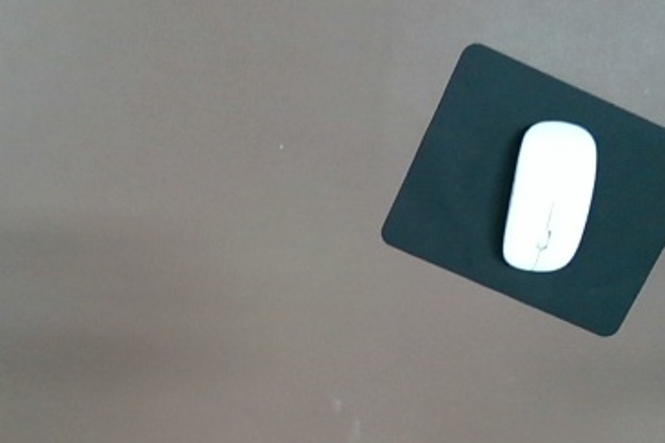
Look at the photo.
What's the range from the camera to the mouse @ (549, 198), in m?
0.528 m

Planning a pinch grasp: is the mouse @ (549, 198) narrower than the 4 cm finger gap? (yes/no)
no

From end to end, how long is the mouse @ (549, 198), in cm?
11.3 cm

